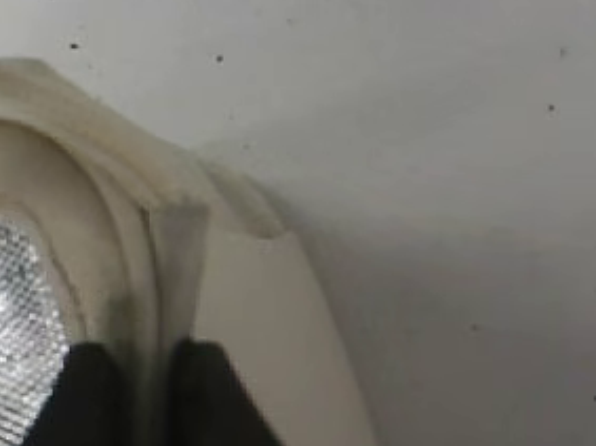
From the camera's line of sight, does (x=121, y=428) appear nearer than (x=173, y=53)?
Yes

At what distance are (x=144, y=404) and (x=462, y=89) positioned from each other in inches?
4.45

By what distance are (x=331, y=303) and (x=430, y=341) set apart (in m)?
0.02

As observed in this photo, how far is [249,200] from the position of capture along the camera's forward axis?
0.672ft

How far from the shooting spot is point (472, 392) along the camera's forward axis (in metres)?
0.20

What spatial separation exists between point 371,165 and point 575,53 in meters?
0.04

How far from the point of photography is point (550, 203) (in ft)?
0.66

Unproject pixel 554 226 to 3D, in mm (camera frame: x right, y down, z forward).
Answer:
(47, 1, 200)

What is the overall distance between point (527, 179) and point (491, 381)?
0.04 meters

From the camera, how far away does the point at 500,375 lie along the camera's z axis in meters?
0.20

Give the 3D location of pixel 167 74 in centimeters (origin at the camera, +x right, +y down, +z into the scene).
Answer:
(-2.7, -3.1, 21.6)

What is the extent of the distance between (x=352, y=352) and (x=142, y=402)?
4.01 inches

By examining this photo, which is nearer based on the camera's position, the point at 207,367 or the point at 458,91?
the point at 207,367

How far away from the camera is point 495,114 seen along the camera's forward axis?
0.662 feet

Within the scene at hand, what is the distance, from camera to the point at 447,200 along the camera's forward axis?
8.05 inches

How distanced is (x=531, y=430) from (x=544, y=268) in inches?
1.21

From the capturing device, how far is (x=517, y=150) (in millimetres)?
201

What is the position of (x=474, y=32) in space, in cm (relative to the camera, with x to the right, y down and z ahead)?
(3.3, -3.6, 20.2)

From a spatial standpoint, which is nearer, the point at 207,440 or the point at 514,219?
the point at 207,440

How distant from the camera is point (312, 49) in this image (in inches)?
8.22

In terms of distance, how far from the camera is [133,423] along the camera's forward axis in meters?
0.11
